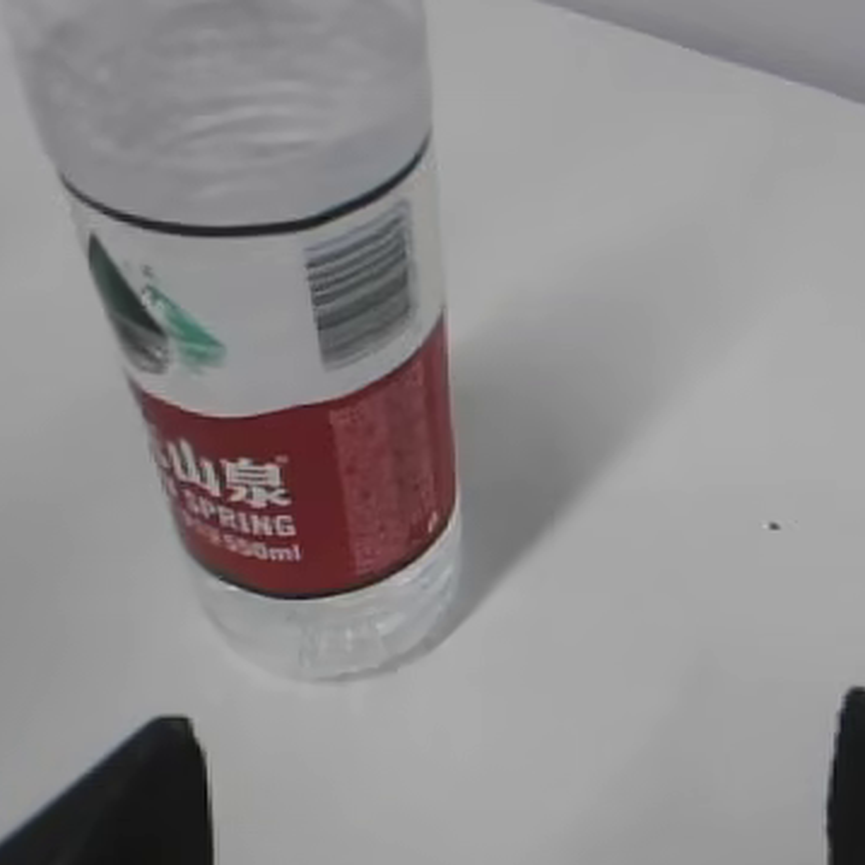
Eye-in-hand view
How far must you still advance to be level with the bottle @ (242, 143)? Something like 0.075 m.
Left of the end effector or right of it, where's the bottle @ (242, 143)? Should be left.
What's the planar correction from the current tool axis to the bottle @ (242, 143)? It's 0.037 m left and 0.054 m up.
